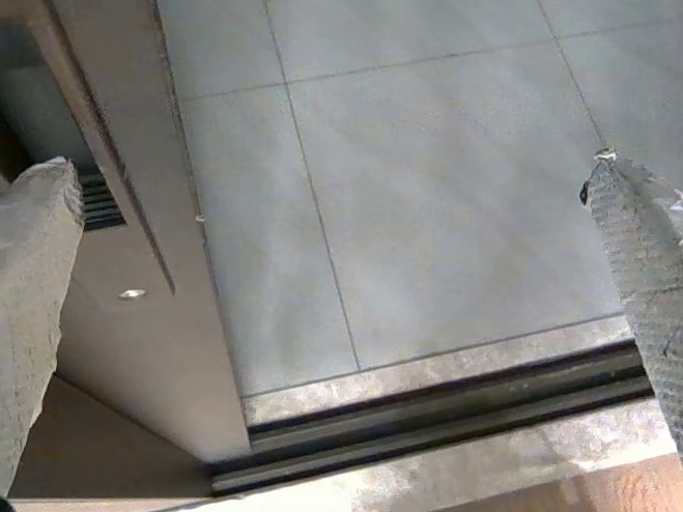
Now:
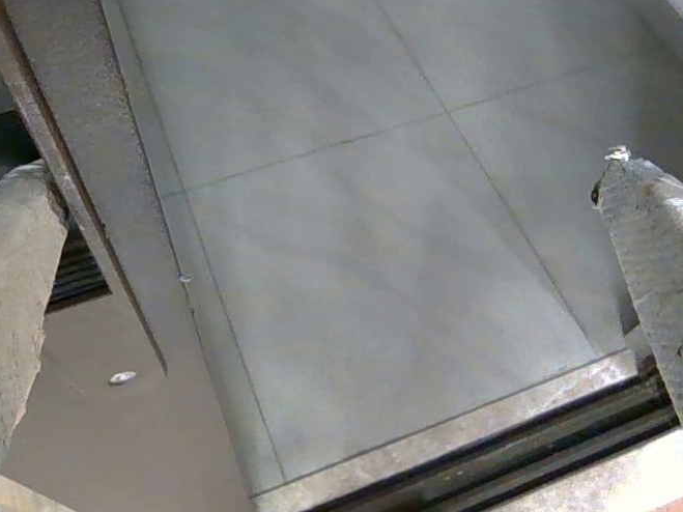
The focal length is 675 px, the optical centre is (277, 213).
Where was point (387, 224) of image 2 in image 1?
[482, 143]
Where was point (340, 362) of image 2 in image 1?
[421, 269]
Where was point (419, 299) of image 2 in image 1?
[504, 220]
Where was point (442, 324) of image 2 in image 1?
[523, 248]
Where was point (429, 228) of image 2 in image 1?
[524, 153]
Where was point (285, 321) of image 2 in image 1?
[373, 223]
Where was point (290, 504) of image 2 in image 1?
[360, 392]
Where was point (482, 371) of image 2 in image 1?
[555, 297]
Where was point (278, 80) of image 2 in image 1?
out of view
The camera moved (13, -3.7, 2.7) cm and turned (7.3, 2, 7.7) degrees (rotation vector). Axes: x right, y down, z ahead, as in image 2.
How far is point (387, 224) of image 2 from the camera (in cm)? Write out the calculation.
Match in image 1: (482, 143)
Lens distortion: small
Corrected for the turn = (482, 143) rotated by (-7.3, -2, -7.7) degrees = (450, 204)
Shift in x = 450 − 387 = 63 px
Pixels from centre = 450 − 277 = 173 px
Depth = (focal length × move right − pixels from centre × move ahead) ÷ shift = (675 × 13 − 173 × 2.7) ÷ 63 = (8775 − 467.1) ÷ 63 = 8307.9 ÷ 63 = 131.9 cm
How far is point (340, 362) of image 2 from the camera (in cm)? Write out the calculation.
Match in image 1: (421, 269)
Lens distortion: small
Corrected for the turn = (421, 269) rotated by (-7.3, -2, -7.7) degrees = (411, 337)
Shift in x = 411 − 340 = 71 px
Pixels from centre = 411 − 277 = 134 px
Depth = (focal length × move right − pixels from centre × move ahead) ÷ shift = (675 × 13 − 134 × 2.7) ÷ 71 = (8775 − 361.8) ÷ 71 = 8413.2 ÷ 71 = 118.5 cm
